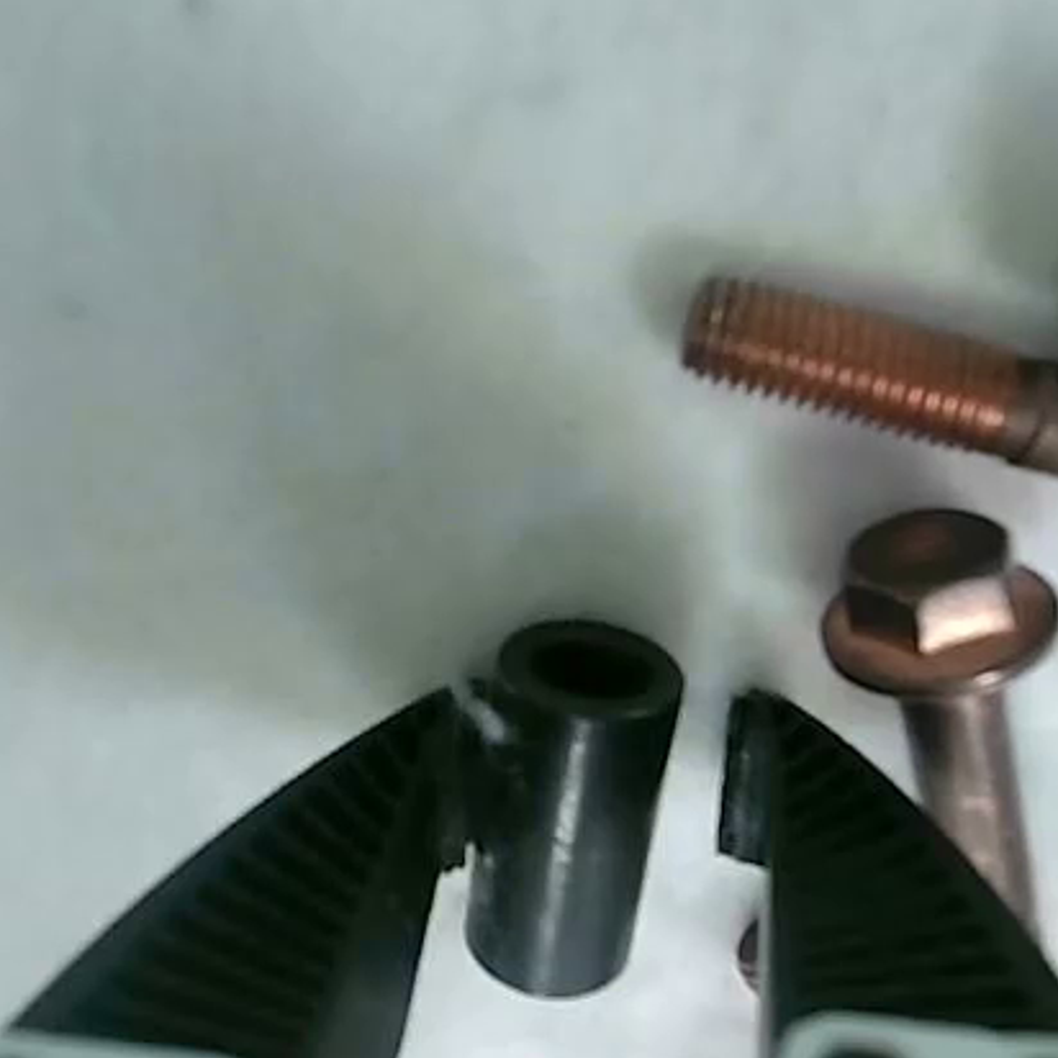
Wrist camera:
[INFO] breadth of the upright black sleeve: 1.8 cm
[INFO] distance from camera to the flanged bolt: 10.0 cm
